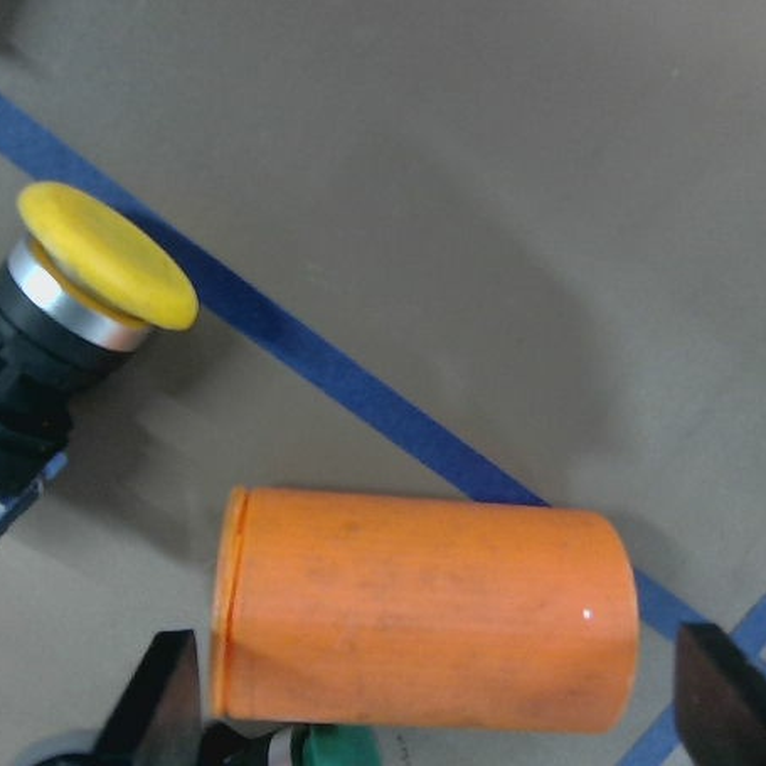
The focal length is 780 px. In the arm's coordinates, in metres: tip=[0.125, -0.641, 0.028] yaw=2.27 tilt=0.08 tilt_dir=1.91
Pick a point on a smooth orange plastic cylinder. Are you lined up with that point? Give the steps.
Smooth orange plastic cylinder: at (367, 610)
Going straight down, the gripper lands at: (430, 645)
Gap right in the image ≈ -0.014 m
Gap up in the image ≈ 0.014 m
Image right, in the arm's axes = (cos(yaw), sin(yaw)) = (cos(2.27), sin(2.27)) = (-0.644, 0.765)
Image up, in the arm's axes = (-sin(yaw), cos(yaw)) = (-0.765, -0.644)
Move = gap right × image right + gap up × image up = -0.014 × (-0.644, 0.765) + 0.014 × (-0.765, -0.644) = (-0.002, -0.020) m
Goal = tip + move = (0.125, -0.641) + (-0.002, -0.020) = (0.123, -0.661) m
Distance to move = √((-0.002)² + (-0.020)²) = 0.02010 m
Lined up (within 0.02 m)? 0.02010 ≥ 0.02, so no
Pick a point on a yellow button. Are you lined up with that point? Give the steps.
Yellow button: at (101, 251)
Going straight down, the gripper lands at: (430, 645)
Gap right in the image ≈ -0.060 m
Gap up in the image ≈ 0.081 m
Image right, in the arm's axes = (cos(yaw), sin(yaw)) = (cos(2.27), sin(2.27)) = (-0.644, 0.765)
Image up, in the arm's axes = (-sin(yaw), cos(yaw)) = (-0.765, -0.644)
Move = gap right × image right + gap up × image up = -0.060 × (-0.644, 0.765) + 0.081 × (-0.765, -0.644) = (-0.023, -0.098) m
Goal = tip + move = (0.125, -0.641) + (-0.023, -0.098) = (0.102, -0.739) m
Distance to move = √((-0.023)² + (-0.098)²) = 0.101 m
Lined up (within 0.02 m)? 0.101 ≥ 0.02, so no
